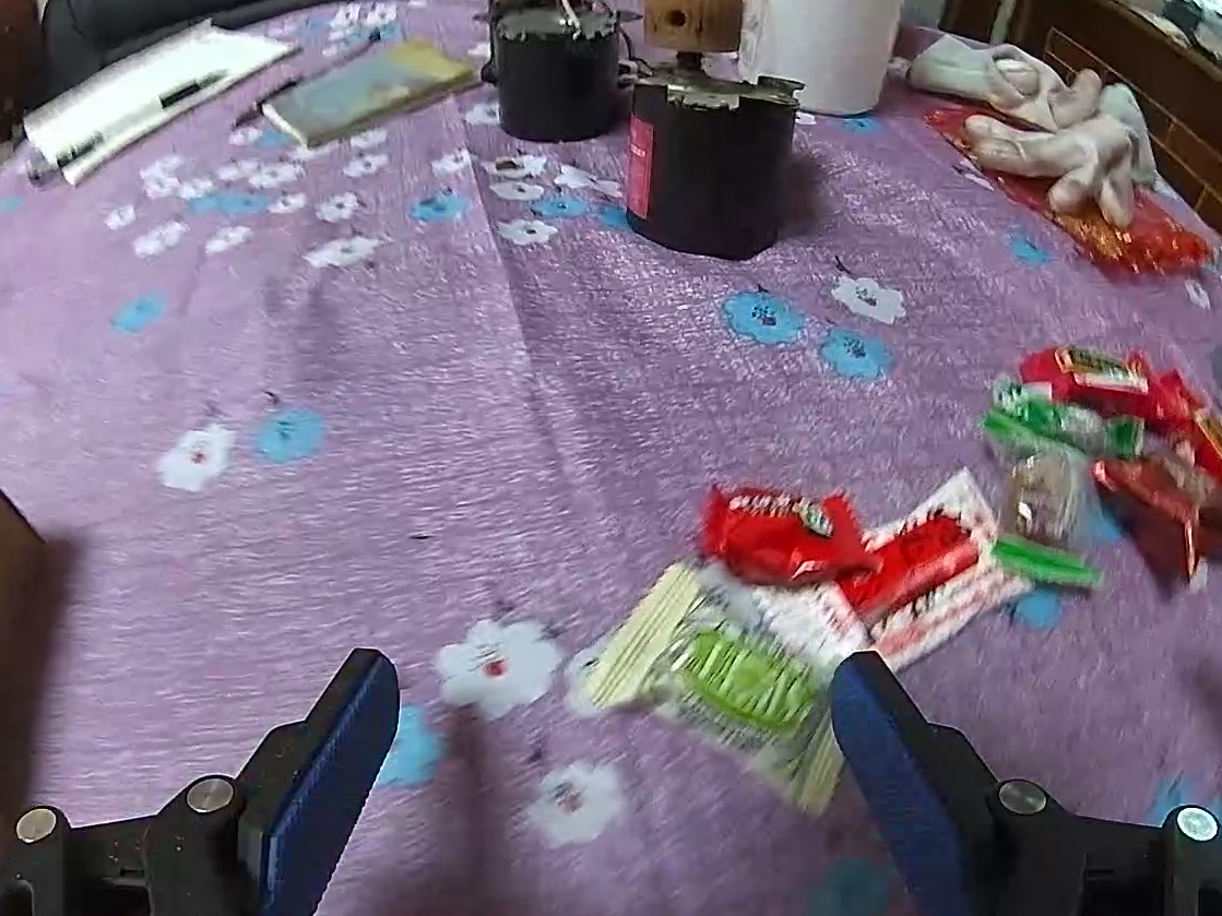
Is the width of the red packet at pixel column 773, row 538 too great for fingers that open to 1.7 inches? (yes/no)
No
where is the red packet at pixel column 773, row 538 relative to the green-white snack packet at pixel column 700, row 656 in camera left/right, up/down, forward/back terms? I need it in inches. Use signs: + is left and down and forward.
[-0.7, -0.8, +0.8]
